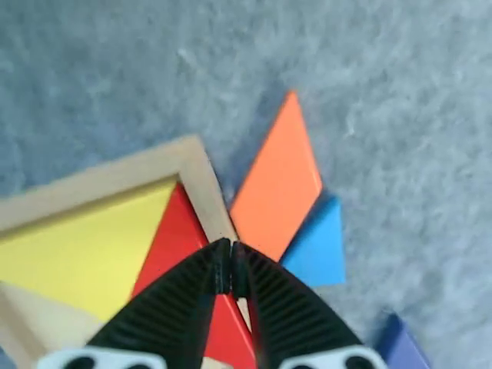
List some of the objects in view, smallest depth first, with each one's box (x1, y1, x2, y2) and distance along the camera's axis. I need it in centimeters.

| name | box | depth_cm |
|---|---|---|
| orange parallelogram block | [230, 91, 322, 261] | 12.0 |
| orange parallelogram block | [132, 183, 256, 369] | 12.9 |
| red triangle block | [131, 183, 208, 298] | 12.9 |
| wooden puzzle tray | [0, 136, 237, 367] | 13.1 |
| blue triangle block | [281, 197, 345, 288] | 13.1 |
| yellow triangle block | [0, 180, 175, 321] | 13.4 |
| red triangle block | [205, 295, 257, 369] | 14.7 |
| purple block | [376, 314, 430, 369] | 14.8 |

